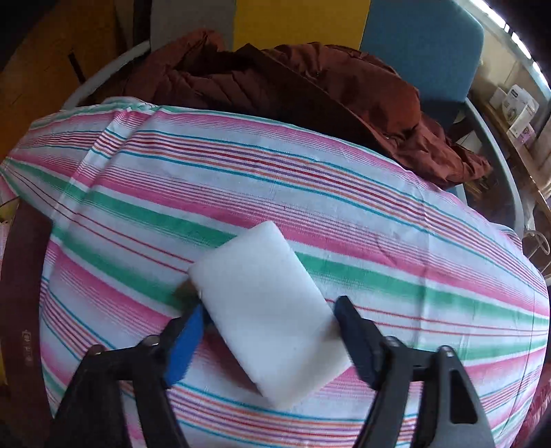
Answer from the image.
the camera and the spot at (417, 242) less than 80mm apart? No
In the actual world, the spot at (410, 212) is how far from the spot at (302, 65)? Reply in plain English. 222mm or so.
what depth is the spot at (164, 265) at
Reply in plain English. Looks like 125mm.
Give me the range from the camera to the spot at (177, 354). Reply in plain English. That's 70mm.
I need the actual distance from the spot at (442, 237) to the spot at (414, 215), not the on-screen one. Reply in plain English. approx 36mm
Check whether the distance from the camera to the spot at (410, 212) exceeds 310mm. No
What distance is there between the spot at (177, 354) and the spot at (417, 242)? Reply in plain English. Looks like 174mm.
